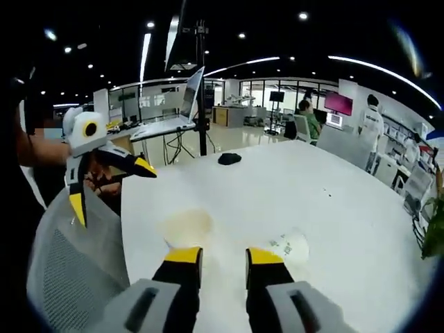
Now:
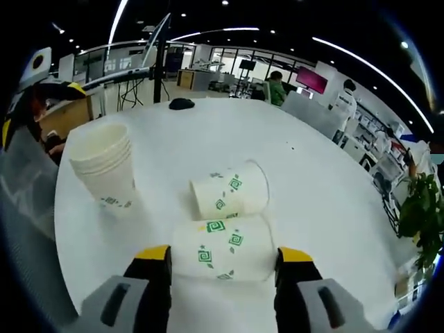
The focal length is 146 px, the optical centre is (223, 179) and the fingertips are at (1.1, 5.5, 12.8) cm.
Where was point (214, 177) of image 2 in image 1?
[266, 236]
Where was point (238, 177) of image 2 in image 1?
[284, 232]
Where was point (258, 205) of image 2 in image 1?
[302, 258]
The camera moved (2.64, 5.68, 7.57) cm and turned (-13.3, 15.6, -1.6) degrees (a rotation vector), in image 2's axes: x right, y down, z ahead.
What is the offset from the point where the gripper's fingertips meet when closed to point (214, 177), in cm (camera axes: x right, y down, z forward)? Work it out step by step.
Same point in image 1: (266, 236)
Lens distortion: too large to triangulate
Estimated depth ≈ 16.5 cm
Right of the camera = (x − centre x) × depth ÷ focal length = (214 − 223) × 16.5 ÷ 146 = -1.0 cm
Down from the camera = (y − centre y) × depth ÷ focal length = (177 − 179) × 16.5 ÷ 146 = -0.2 cm
From the fingertips = (right, down, depth) − fingertips = (-1.0, -0.2, 16.5) − (1.1, 5.5, 12.8) = (-2.1, -5.7, 3.7) cm
Would closing now pinch that exact spot? no
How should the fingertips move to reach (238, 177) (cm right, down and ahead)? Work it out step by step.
Same point in image 1: (284, 232)
Lens distortion: too large to triangulate
Estimated depth ≈ 16.5 cm
Right of the camera = (x − centre x) × depth ÷ focal length = (238 − 223) × 16.5 ÷ 146 = 1.7 cm
Down from the camera = (y − centre y) × depth ÷ focal length = (177 − 179) × 16.5 ÷ 146 = -0.2 cm
From the fingertips = (right, down, depth) − fingertips = (1.7, -0.2, 16.5) − (1.1, 5.5, 12.8) = (0.6, -5.7, 3.7) cm
Would closing now pinch that exact spot? no
